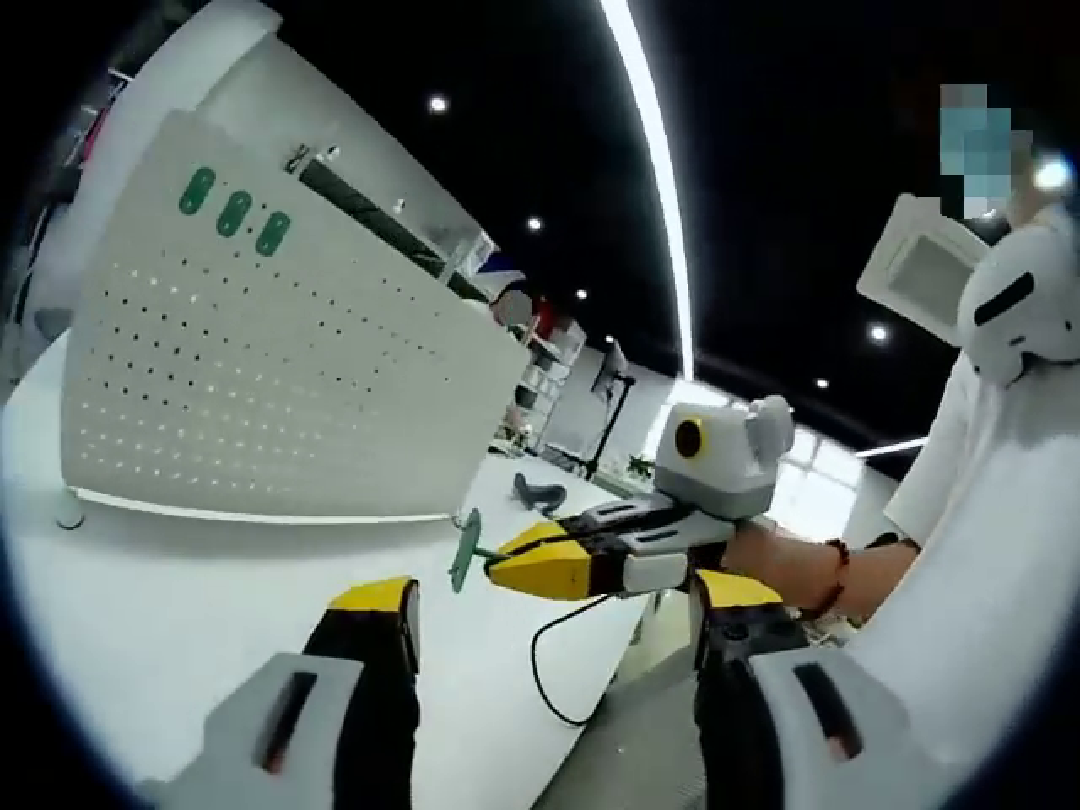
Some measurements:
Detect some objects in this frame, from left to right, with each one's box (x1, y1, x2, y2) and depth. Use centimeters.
green oval plastic piece: [256, 211, 290, 256]; 23.4 cm
dark gray curved object: [513, 472, 567, 518]; 108.2 cm
green plant: [628, 456, 655, 479]; 413.5 cm

